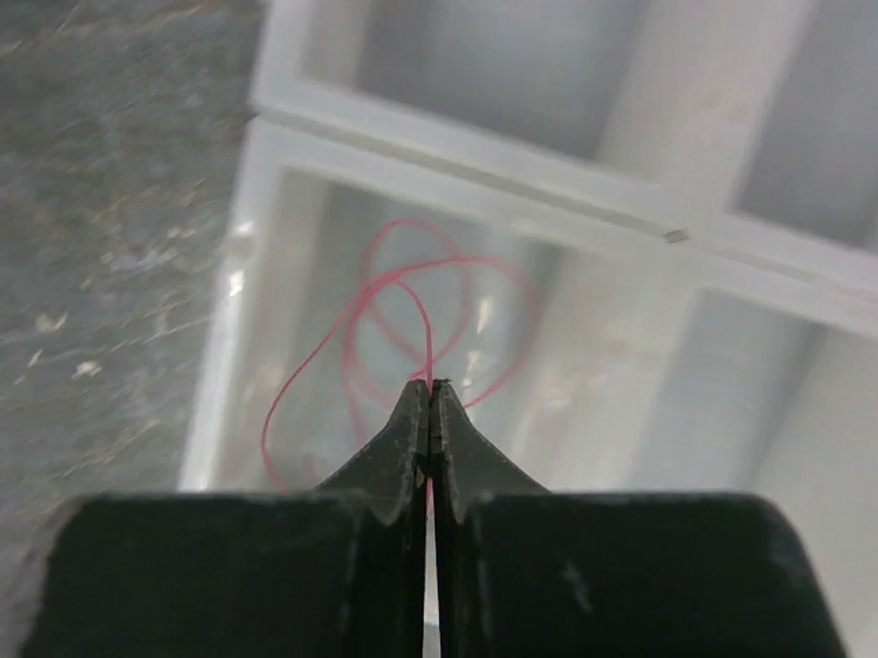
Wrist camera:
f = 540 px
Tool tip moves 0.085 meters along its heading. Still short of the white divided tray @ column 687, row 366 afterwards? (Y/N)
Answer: N.
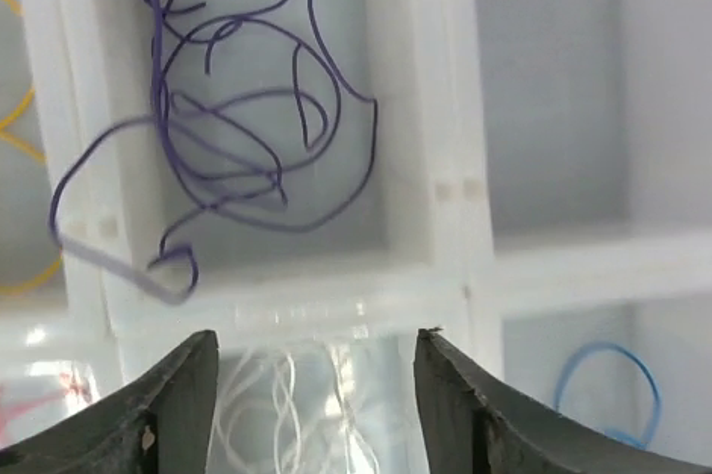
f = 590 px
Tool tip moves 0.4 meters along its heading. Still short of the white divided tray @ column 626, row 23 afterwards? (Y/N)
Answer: N.
